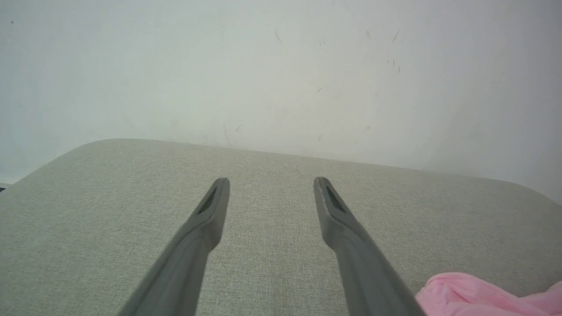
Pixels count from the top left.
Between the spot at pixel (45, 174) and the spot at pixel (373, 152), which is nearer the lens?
spot at pixel (45, 174)
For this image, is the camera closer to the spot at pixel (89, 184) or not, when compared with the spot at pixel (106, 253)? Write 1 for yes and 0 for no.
0
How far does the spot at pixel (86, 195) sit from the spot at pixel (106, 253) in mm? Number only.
126
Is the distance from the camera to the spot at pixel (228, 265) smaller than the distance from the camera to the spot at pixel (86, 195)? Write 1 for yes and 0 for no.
1
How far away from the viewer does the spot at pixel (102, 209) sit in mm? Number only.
270
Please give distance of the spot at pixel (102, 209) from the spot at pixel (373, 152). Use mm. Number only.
635
